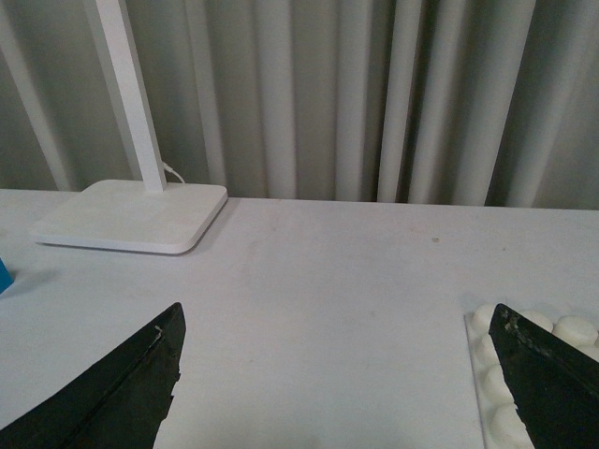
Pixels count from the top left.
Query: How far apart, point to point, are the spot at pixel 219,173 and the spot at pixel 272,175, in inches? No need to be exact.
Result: Straight line: 3 in.
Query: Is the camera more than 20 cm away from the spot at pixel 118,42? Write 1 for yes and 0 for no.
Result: 1
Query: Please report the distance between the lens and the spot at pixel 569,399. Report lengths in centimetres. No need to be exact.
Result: 7 cm.
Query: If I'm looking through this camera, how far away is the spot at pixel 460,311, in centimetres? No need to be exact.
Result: The spot at pixel 460,311 sits about 35 cm away.
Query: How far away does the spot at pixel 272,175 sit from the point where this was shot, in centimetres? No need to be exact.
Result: Looks like 58 cm.
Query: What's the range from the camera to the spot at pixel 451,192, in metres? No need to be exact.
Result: It's roughly 0.56 m from the lens.
